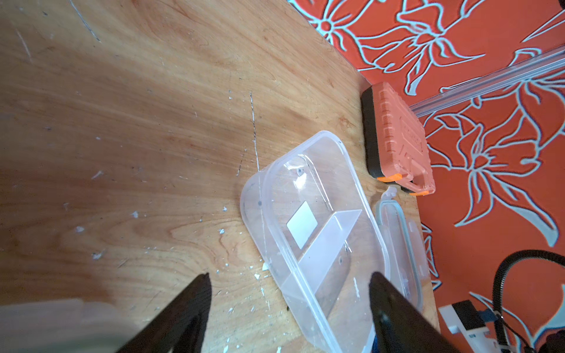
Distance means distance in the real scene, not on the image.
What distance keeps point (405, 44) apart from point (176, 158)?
528 millimetres

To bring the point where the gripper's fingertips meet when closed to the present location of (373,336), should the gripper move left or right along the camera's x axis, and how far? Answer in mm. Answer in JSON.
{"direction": "right", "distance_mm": 100}

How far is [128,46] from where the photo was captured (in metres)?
0.15

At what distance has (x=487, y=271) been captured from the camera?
513 mm

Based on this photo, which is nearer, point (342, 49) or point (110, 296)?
point (110, 296)

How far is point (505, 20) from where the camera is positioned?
400mm

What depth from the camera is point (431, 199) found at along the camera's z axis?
0.62 m

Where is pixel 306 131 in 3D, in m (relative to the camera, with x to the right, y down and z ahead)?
(0.030, -0.053, 0.287)

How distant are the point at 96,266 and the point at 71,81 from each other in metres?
0.11

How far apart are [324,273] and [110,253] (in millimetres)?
218

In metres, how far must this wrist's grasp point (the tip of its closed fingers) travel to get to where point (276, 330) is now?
0.14

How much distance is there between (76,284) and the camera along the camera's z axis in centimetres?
11.2

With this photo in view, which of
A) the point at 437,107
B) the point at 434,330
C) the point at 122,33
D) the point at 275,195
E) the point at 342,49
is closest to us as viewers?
the point at 434,330

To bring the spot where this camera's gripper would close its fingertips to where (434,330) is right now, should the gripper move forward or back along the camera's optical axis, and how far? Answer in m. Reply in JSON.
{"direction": "back", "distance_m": 0.033}

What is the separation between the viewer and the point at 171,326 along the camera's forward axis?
0.218 feet

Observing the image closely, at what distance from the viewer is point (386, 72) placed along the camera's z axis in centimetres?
52.8

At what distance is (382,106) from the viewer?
0.40 metres

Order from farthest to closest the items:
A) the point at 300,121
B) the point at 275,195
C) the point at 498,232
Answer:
the point at 498,232 > the point at 300,121 > the point at 275,195

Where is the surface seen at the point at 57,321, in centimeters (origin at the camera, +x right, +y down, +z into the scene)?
(-12.2, 7.5, 10.6)

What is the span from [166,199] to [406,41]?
0.55m

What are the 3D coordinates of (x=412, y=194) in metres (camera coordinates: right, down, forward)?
(0.330, 0.058, 0.517)

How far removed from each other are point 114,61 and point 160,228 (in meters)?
0.12

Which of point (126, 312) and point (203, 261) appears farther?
point (203, 261)

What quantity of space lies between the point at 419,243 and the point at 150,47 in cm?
63.9

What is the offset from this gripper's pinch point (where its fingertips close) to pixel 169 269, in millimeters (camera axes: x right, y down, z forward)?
(-85, 16, 48)

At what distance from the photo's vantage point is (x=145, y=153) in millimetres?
148

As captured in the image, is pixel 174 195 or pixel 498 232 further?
pixel 498 232
